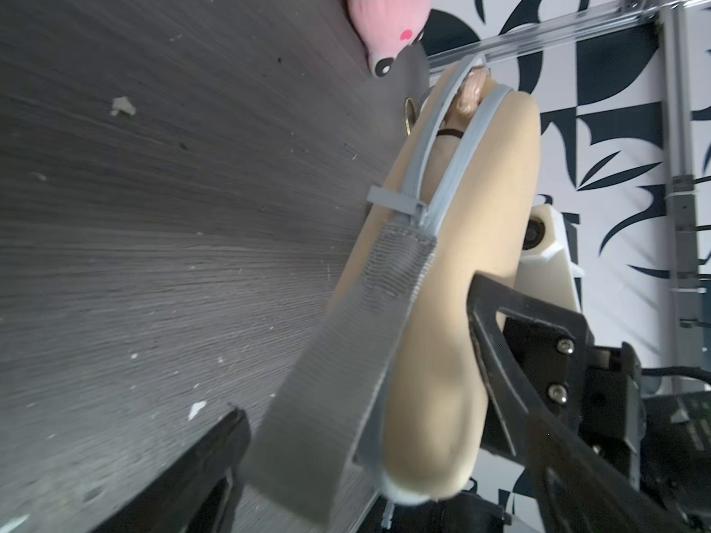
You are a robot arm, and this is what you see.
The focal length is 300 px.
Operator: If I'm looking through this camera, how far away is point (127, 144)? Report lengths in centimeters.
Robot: Its depth is about 15.8 cm.
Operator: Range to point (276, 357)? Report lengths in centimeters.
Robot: It's about 24.7 cm away.
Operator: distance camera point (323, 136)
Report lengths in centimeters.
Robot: It's about 30.0 cm away.
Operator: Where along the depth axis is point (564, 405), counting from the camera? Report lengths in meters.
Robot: That's 0.117 m.
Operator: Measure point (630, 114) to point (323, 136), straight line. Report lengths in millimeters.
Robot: That's roughly 619 mm.
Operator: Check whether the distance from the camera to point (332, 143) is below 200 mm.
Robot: no
